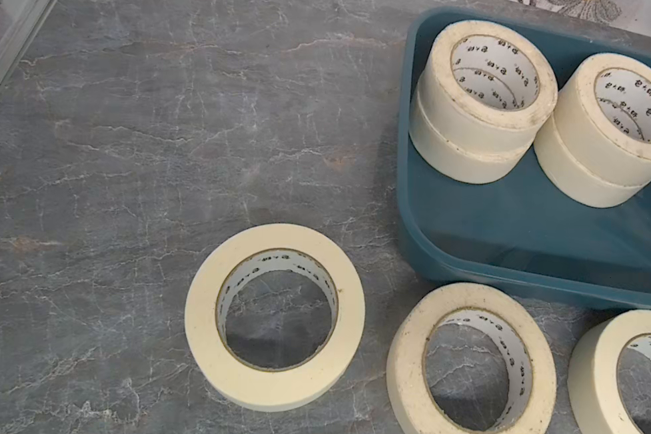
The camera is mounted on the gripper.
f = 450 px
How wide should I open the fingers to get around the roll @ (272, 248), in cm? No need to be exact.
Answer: Roughly 11 centimeters
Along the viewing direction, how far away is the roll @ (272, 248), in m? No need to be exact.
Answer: Roughly 0.31 meters
